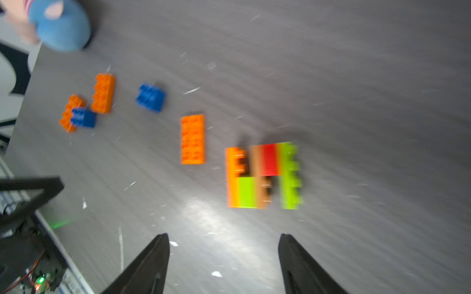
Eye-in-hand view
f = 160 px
Question: which one closer to camera, the lego @ x=151, y=98 or the orange oblong brick @ x=100, y=106?
[1] the orange oblong brick [2] the lego
Answer: 2

Question: What width must the gripper clear to close on the lego @ x=151, y=98?
[1] 0.078 meters [2] 0.037 meters
Answer: 2

Question: How distant is the lego @ x=151, y=98 from the orange oblong brick @ x=100, y=106?
[1] 0.064 meters [2] 0.121 meters [3] 0.034 meters
Answer: 2

